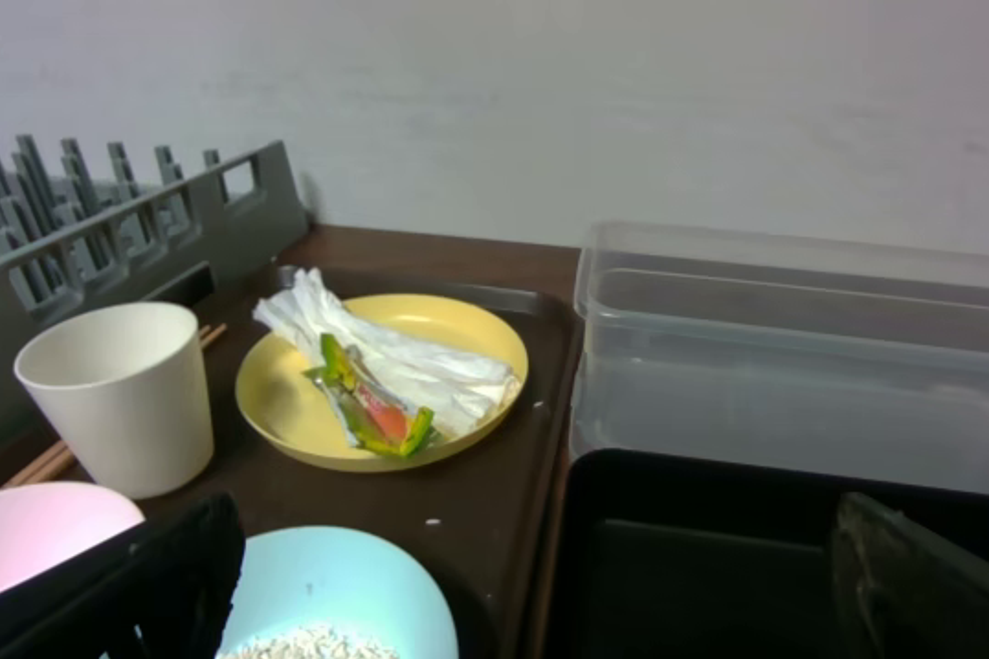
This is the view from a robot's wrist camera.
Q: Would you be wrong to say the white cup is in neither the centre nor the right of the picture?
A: No.
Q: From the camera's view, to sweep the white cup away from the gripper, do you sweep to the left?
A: Yes.
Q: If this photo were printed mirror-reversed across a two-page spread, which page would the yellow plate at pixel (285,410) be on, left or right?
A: Right.
